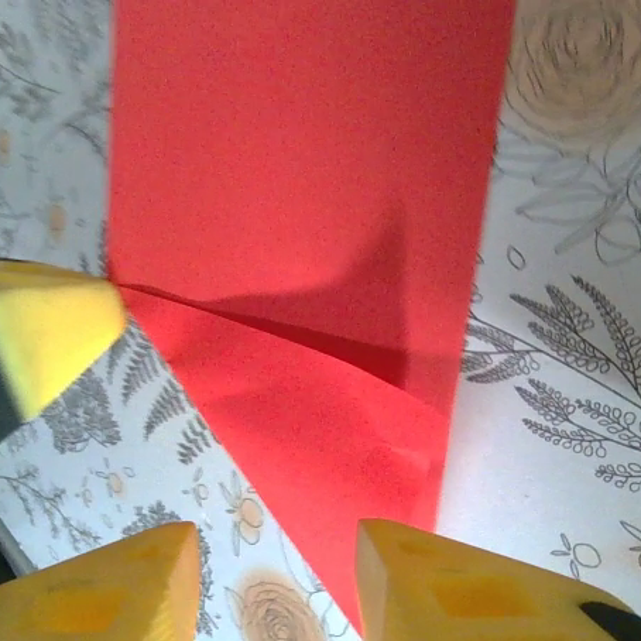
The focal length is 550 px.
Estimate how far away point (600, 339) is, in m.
0.120
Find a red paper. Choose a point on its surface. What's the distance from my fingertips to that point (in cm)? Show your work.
Where the fingertips would meet: at (278, 548), depth ≈ 9.3 cm
Red paper: at (302, 141), depth ≈ 15.1 cm
Ahead = object depth - fingertip depth = 15.1 - 9.3 = 5.8 cm
Right of the fingertips ≈ 0.8 cm
Down from the fingertips ≈ -9.0 cm
Distance = √(ahead² + right² + down²) = √(5.8² + 0.8² + (-9.0)²) = 10.7 cm
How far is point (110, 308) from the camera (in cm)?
15.3
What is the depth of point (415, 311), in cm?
14.4
